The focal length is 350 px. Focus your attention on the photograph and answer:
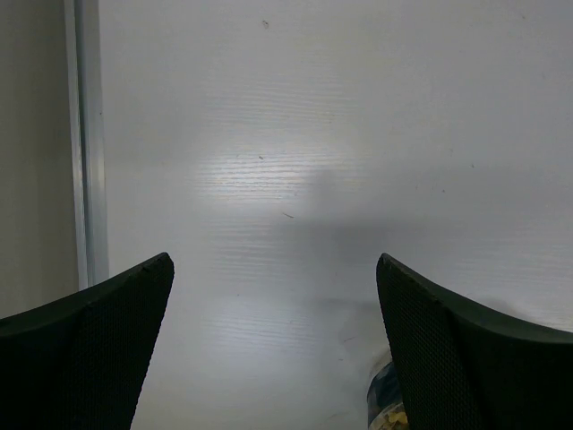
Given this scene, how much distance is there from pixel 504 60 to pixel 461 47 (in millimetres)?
37

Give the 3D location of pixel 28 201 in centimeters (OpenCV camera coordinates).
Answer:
(-25.5, -1.7, 34.4)

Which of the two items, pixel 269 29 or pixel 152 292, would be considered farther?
pixel 269 29

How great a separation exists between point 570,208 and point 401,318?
0.915ft

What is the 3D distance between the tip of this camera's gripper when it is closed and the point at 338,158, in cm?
18.1

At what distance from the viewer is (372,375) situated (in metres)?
0.325

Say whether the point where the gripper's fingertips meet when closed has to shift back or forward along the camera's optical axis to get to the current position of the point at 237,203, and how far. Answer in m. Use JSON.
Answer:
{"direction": "forward", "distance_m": 0.172}

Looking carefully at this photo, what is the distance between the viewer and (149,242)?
0.333 meters

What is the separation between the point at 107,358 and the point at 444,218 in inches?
11.13

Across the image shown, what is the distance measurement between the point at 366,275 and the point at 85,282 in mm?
279

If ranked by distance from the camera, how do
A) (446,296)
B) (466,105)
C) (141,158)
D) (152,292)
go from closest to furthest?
(446,296) < (152,292) < (466,105) < (141,158)

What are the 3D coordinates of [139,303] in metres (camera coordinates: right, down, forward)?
(-0.049, 0.028, 0.117)

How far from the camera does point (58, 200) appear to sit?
0.350 meters

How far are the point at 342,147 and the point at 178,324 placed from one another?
22.7 centimetres

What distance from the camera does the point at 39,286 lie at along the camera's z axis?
1.183 feet

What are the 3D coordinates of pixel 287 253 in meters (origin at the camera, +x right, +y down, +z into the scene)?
(0.001, 0.032, 0.321)

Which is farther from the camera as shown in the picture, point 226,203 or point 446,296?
point 226,203

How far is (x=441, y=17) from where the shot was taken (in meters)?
0.289

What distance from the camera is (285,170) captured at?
314 mm

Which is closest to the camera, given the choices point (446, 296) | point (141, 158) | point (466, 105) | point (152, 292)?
point (446, 296)

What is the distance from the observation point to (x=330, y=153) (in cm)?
30.9

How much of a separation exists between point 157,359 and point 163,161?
19.3 centimetres

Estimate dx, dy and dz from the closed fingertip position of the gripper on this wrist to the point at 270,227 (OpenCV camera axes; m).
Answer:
(-0.008, -0.009, 0.171)

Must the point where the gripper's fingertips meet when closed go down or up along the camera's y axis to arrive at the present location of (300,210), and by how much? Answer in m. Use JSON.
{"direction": "up", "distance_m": 0.023}

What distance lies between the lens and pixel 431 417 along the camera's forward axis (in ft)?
0.285

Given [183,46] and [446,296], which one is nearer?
[446,296]

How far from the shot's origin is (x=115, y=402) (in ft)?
0.333
